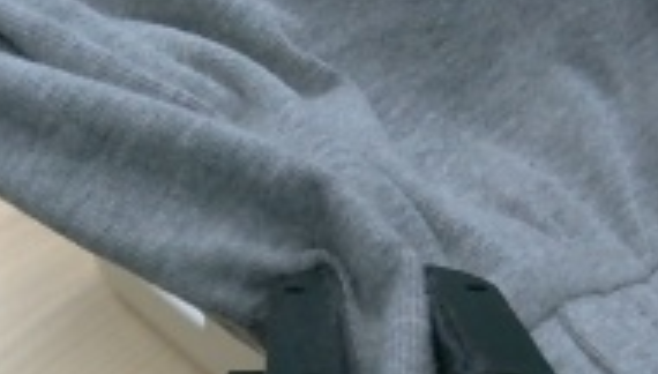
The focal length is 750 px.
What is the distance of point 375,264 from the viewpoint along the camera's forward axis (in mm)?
114

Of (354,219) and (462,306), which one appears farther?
(354,219)

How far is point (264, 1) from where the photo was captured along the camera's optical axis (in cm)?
16.8

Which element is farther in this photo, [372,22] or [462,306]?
[372,22]

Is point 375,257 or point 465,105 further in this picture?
point 465,105

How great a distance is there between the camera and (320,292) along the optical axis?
0.102 metres

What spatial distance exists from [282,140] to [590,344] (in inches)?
2.80

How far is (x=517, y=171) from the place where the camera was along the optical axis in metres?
0.169

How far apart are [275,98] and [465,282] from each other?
0.063 metres

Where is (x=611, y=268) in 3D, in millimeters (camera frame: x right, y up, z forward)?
(61, -18, 163)

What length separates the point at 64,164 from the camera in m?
0.116

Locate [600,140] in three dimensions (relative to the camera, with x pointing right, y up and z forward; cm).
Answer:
(6.3, 1.0, 17.8)

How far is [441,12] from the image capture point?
18.0 cm

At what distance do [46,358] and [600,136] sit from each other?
0.302 metres

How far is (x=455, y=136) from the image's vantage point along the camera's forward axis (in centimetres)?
17.1

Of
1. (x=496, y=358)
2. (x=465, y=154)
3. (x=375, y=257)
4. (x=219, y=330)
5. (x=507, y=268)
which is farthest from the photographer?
(x=219, y=330)

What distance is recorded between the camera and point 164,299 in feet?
1.155

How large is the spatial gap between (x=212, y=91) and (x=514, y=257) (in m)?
0.067

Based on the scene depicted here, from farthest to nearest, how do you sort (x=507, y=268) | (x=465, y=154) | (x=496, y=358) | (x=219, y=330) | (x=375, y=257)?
1. (x=219, y=330)
2. (x=465, y=154)
3. (x=507, y=268)
4. (x=375, y=257)
5. (x=496, y=358)

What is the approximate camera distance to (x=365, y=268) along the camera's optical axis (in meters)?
0.114

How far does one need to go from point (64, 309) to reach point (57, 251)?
4.8cm

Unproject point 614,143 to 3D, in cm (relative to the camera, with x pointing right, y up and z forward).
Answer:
(6.7, 1.0, 18.0)
